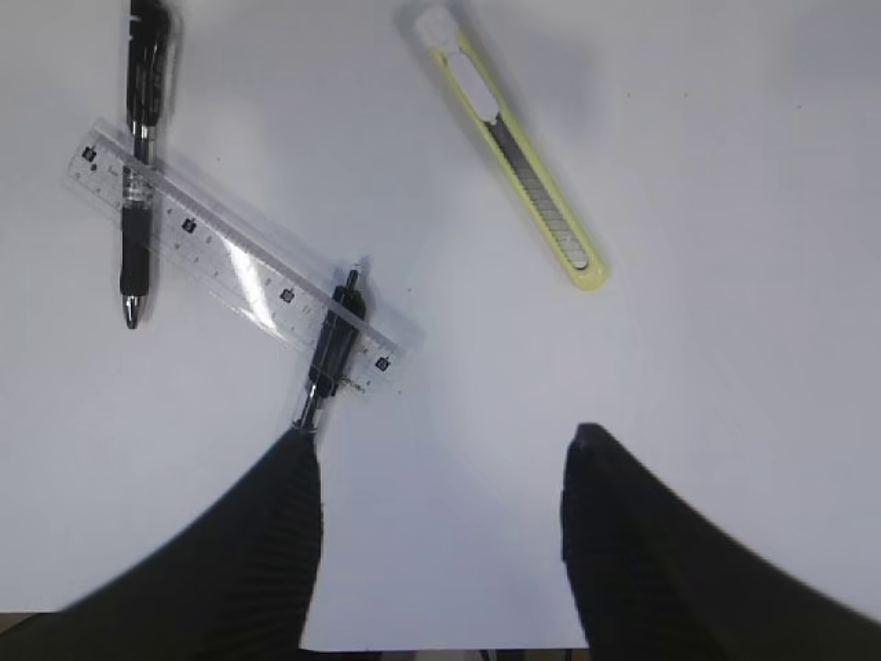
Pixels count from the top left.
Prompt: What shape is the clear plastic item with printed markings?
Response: It is a long, flat, straight rectangle.

Prompt: Is the fingertip distance to the ruler seen at (233, 270) shorter than 14cm?
Response: no

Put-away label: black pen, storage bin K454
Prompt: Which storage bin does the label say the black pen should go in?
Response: Bin K454

Prompt: how much to move the arm left or right and up or down so it lines up with the yellow knife seen at (515, 167)
A rough figure will do. Answer in a sentence.
Response: Go 4cm to the right and 1cm up.

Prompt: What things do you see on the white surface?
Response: Two black pens, a clear ruler, a yellow cutter

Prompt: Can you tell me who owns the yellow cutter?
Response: I can't tell who owns it from the photo.

Prompt: Compute the depth of the yellow knife seen at (515, 167) in camera coordinates. A rough figure will do. Answer in a sentence.
Response: It's roughly 27cm from the lens.

